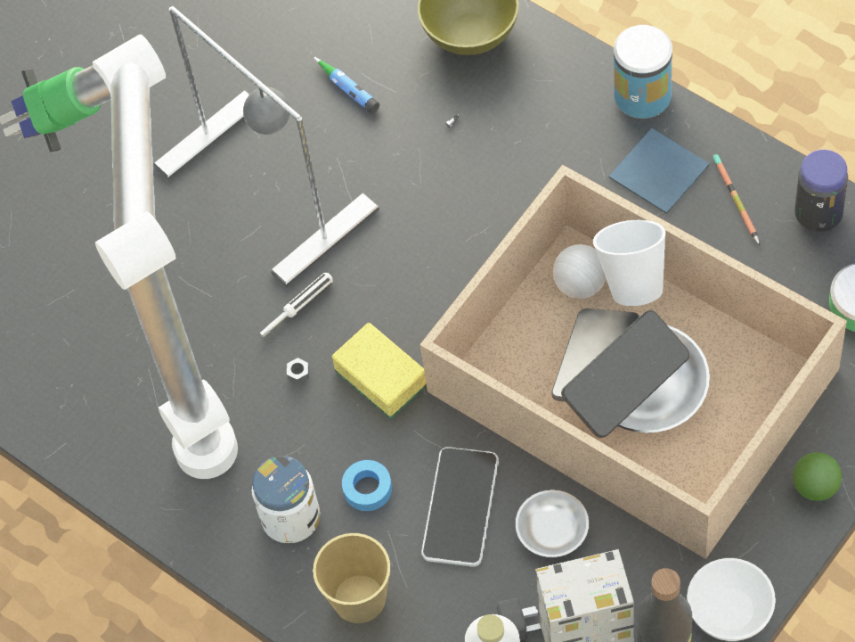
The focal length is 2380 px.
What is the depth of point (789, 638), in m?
3.590
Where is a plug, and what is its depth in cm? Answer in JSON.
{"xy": [517, 615], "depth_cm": 272.1}
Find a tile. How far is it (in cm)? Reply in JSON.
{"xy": [659, 170], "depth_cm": 304.1}
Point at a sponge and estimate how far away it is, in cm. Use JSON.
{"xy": [379, 370], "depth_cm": 289.0}
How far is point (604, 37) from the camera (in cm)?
415.9
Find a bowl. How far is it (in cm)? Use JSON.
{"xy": [551, 523], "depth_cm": 281.1}
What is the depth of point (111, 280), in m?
3.027
